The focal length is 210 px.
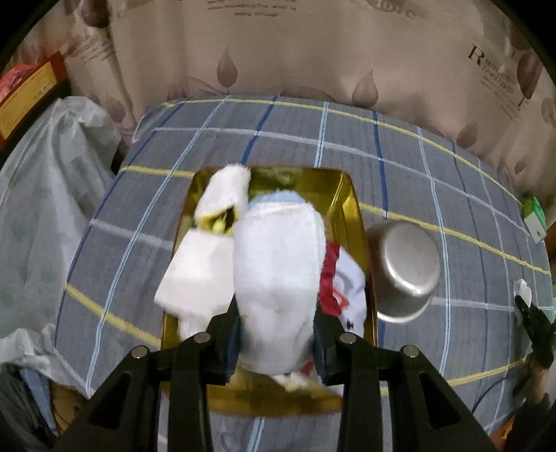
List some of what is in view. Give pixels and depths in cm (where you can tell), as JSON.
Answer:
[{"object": "rolled white towel", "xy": [278, 275], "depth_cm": 9.0}, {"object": "upturned steel bowl", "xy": [403, 271], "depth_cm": 18.1}, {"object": "folded white cloth", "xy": [198, 275], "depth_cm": 15.0}, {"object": "yellow band", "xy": [209, 221]}, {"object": "gold tray", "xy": [348, 205], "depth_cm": 22.4}, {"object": "light blue cloth", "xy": [275, 198]}]

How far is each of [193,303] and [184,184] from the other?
195 millimetres

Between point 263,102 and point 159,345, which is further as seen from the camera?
point 263,102

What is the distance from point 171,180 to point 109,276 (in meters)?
0.161

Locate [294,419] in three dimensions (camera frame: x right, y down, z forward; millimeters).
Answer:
(19, 172, 151)

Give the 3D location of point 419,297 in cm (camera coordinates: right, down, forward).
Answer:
(14.9, 5.9, 17.6)

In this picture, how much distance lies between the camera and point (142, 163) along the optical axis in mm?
297

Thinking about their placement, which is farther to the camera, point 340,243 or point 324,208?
point 324,208

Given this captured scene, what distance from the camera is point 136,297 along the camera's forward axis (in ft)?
0.665

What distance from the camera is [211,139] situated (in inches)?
12.46

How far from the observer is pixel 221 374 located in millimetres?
63

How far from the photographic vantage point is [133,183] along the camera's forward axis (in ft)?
0.910

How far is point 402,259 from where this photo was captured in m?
0.186

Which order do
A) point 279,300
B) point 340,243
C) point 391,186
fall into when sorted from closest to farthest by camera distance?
point 279,300, point 340,243, point 391,186

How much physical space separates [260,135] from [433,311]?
14.09 inches

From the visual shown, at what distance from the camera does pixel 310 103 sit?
1.193 feet

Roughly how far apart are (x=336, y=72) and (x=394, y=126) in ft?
0.526

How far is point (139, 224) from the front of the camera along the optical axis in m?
0.245
